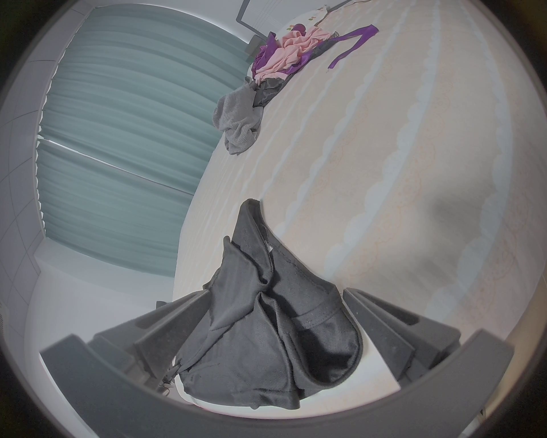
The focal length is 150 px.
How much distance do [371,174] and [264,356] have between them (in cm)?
18.9

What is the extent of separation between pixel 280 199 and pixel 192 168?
1605mm

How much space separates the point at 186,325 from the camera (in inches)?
2.45

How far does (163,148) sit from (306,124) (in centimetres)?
162.5

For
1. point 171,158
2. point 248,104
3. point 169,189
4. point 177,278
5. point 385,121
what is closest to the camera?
point 385,121

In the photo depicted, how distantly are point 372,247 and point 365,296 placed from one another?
3.7 cm

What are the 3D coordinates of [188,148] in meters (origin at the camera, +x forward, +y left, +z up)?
(1.296, 0.870, 0.721)

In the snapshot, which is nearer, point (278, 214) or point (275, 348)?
point (275, 348)

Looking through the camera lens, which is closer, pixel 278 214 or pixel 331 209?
pixel 331 209

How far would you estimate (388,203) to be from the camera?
0.087 metres

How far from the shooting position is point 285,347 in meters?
0.099

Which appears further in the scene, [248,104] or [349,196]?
[248,104]

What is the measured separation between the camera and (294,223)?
0.519 feet

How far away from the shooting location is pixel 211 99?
110.5 cm

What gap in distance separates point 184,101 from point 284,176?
5.164 ft

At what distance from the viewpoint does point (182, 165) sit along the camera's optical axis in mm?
1366

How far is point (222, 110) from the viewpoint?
35.4 cm

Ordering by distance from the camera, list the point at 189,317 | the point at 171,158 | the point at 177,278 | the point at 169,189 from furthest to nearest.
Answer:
the point at 169,189 > the point at 171,158 > the point at 177,278 > the point at 189,317

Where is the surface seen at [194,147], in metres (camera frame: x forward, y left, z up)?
(1.312, 0.810, 0.733)

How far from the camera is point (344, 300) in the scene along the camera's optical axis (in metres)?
0.090

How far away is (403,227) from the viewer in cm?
7.6

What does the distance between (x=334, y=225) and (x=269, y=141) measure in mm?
226

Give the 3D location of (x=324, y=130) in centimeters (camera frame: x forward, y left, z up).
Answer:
(15.8, -6.3, 10.8)
